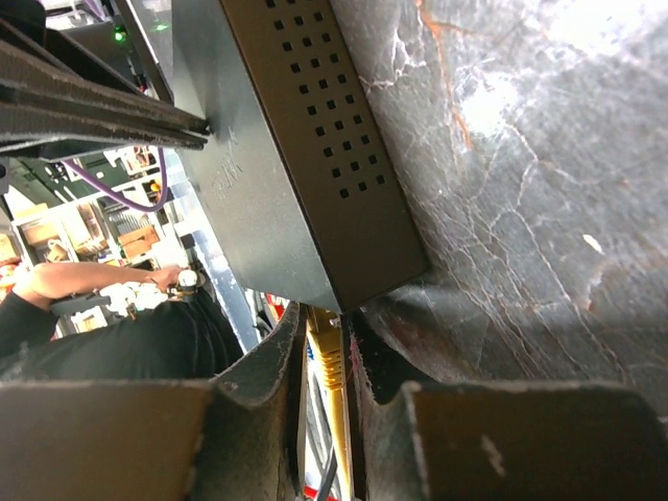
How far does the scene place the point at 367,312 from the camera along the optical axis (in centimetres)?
15.4

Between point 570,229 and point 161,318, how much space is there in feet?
3.403

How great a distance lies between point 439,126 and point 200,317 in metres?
1.012

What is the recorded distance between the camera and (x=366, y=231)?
96 millimetres

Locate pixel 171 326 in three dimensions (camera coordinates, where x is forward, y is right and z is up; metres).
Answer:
(0.972, -0.383, -0.178)

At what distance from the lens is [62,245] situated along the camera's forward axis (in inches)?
134.15

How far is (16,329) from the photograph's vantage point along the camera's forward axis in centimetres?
84.4

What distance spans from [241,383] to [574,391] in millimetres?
57

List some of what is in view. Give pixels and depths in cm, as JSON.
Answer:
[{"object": "yellow plug", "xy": [332, 360], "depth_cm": 13.4}, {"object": "switch", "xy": [303, 157], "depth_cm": 9.2}]

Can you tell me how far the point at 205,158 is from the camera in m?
0.177

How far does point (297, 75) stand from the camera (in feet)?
0.301

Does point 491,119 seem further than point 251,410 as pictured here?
Yes

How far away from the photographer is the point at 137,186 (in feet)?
12.248

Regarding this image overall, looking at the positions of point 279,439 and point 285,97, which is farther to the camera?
point 285,97

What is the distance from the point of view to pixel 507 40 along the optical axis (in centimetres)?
6.0

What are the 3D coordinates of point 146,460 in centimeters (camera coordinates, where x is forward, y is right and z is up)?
(3.0, -1.4, -1.6)

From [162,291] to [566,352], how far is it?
1.104m

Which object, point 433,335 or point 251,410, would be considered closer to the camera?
point 251,410
